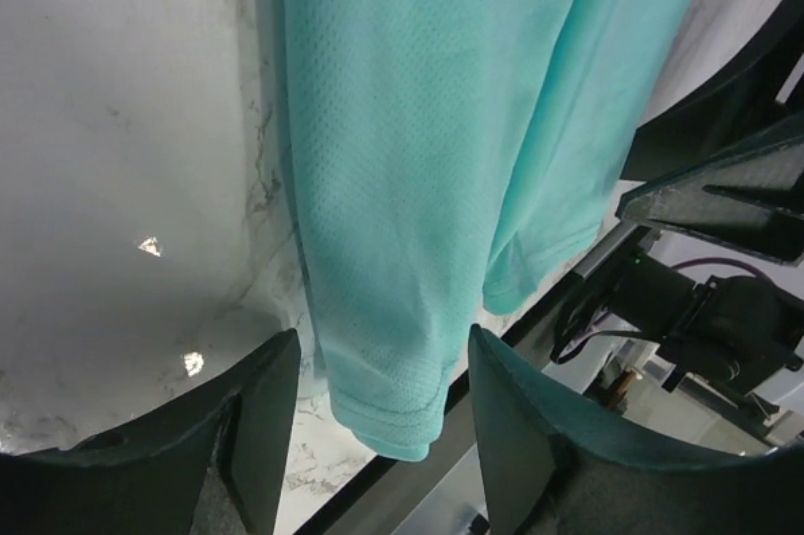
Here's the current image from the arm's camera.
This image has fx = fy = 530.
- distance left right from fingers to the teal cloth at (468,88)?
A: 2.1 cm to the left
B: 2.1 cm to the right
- B: 2.1 cm to the right
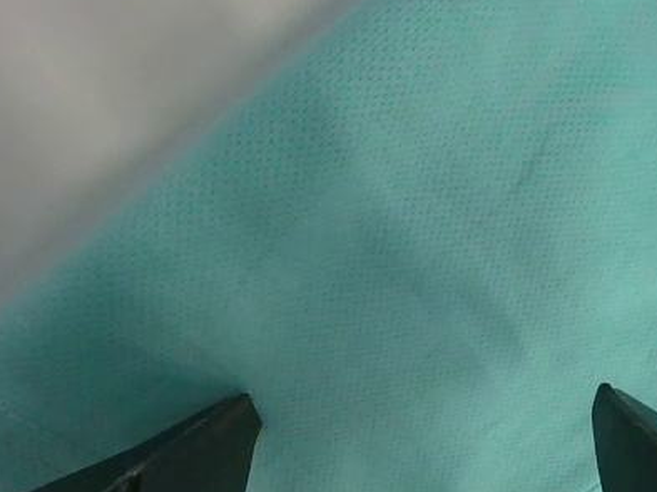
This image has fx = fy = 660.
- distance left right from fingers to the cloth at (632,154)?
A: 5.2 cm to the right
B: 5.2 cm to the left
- A: 5.2 cm to the right
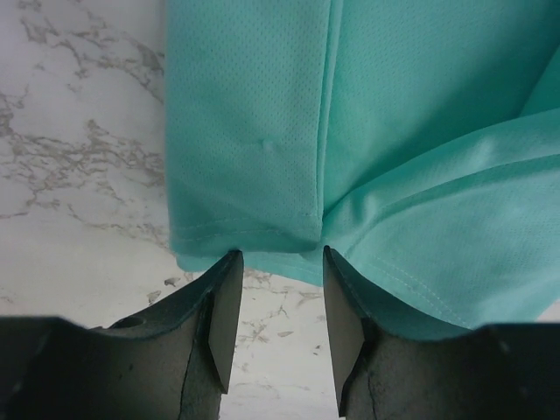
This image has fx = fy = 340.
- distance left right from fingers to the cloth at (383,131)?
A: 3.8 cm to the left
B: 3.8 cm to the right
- B: 3.8 cm to the right
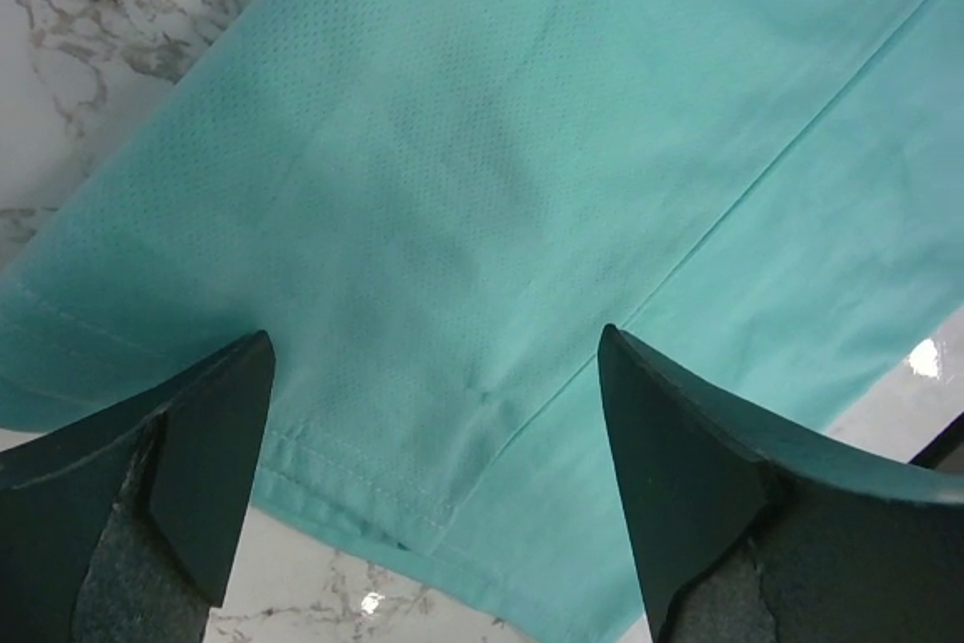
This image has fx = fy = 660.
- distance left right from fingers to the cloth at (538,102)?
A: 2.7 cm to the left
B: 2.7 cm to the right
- B: 2.7 cm to the right
